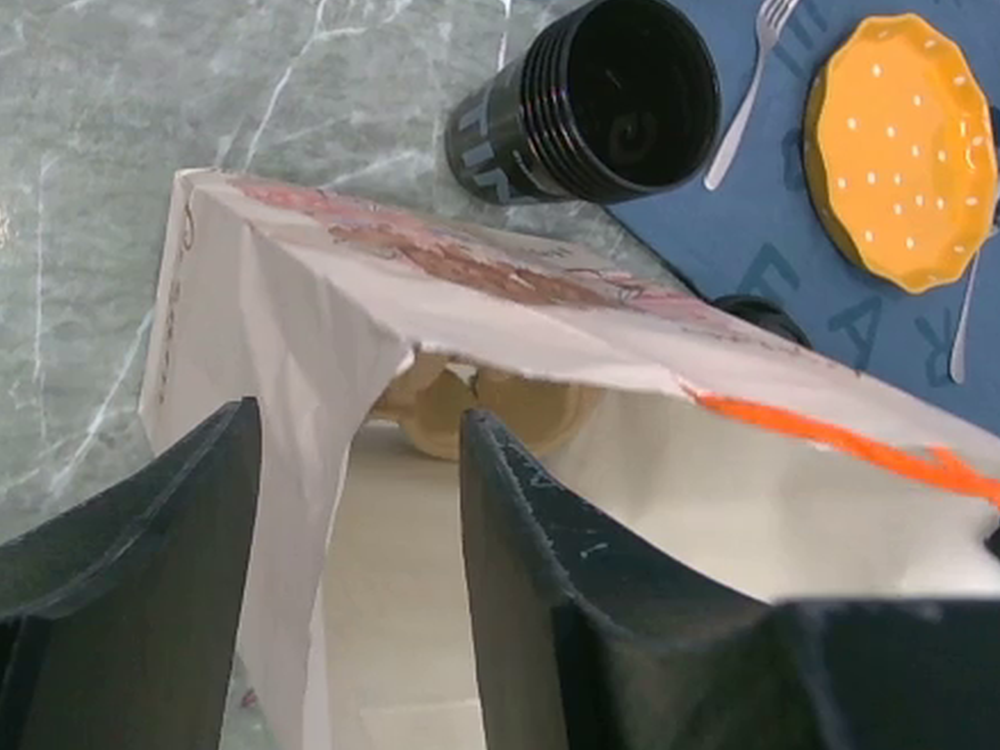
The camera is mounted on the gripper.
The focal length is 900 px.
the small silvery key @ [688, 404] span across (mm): No small silvery key visible
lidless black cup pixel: [613, 99]
